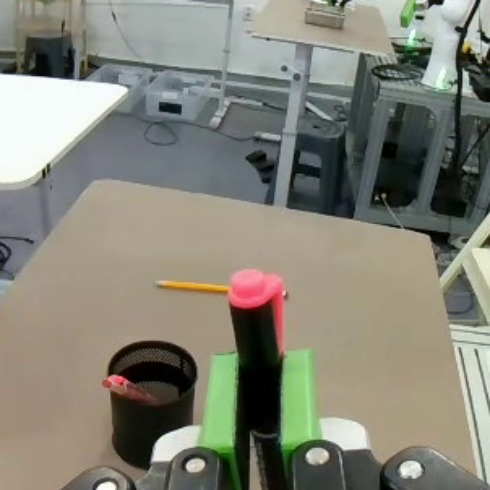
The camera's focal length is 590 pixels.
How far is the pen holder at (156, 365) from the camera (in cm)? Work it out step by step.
Actual span ≈ 7.3 cm
Edge pixels: (111, 404), (192, 404)
Apparent span = 192 − 111 = 81 px
Depth = focal length × actual span / apparent span = 590 × 7.3 / 81 = 53.2 cm
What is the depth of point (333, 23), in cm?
253.9
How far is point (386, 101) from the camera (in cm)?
236.2
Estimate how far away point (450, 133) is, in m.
2.489
